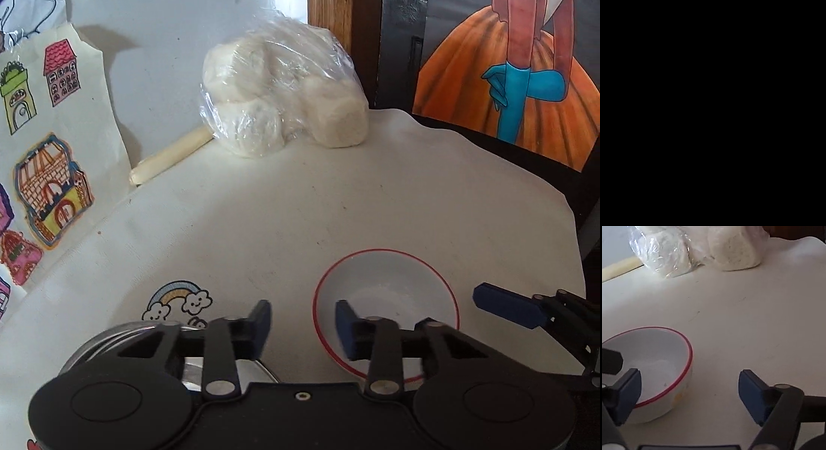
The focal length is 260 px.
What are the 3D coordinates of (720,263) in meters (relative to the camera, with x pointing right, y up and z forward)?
(0.011, 0.107, 0.371)

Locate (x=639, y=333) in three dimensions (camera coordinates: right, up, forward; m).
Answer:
(-0.056, 0.003, 0.192)

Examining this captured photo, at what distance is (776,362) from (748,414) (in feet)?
0.179

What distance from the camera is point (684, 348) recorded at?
17.5cm

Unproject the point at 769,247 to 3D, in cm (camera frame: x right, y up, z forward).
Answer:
(9.8, 15.2, 42.4)

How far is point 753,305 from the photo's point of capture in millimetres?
288

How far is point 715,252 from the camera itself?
0.357 meters

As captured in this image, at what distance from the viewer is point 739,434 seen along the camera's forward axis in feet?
0.526

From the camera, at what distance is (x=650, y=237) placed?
1.185ft

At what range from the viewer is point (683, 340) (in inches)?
6.97

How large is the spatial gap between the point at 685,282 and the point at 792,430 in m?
0.326

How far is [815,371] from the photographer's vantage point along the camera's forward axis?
190 mm

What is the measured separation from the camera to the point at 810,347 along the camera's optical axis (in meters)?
0.214

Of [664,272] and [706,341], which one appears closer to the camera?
[706,341]

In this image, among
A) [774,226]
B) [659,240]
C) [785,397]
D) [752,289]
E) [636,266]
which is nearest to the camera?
[785,397]

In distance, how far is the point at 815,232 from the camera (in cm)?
59.6

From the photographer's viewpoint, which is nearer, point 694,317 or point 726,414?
point 726,414

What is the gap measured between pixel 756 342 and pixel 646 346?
98mm

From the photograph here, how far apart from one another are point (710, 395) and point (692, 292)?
182mm

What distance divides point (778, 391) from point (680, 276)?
0.322 m

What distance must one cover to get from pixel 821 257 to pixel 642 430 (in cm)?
33.8

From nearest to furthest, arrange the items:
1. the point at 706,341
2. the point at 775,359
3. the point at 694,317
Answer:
1. the point at 775,359
2. the point at 706,341
3. the point at 694,317
